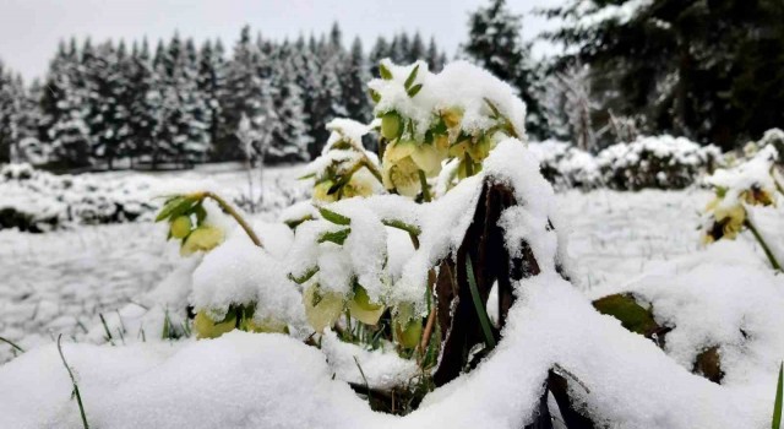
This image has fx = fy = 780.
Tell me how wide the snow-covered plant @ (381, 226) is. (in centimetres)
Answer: 40.9
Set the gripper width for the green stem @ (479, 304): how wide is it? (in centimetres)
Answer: 0.8
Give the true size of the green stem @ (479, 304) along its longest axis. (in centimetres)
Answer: 9.3
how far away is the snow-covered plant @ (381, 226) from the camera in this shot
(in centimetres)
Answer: 78.4
